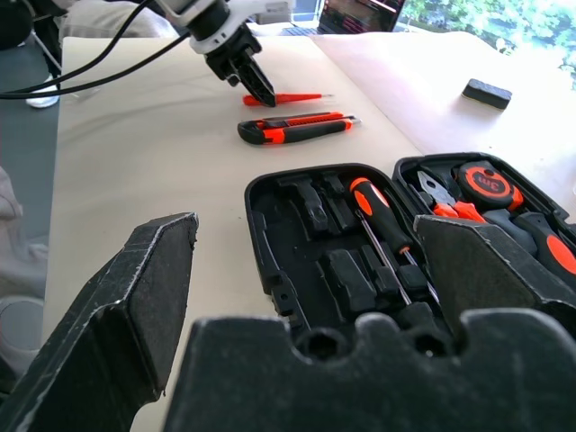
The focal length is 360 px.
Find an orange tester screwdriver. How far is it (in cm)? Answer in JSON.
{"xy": [297, 128], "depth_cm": 38.7}
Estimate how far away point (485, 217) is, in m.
0.32
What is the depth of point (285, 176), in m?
0.32
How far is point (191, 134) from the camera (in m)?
0.38
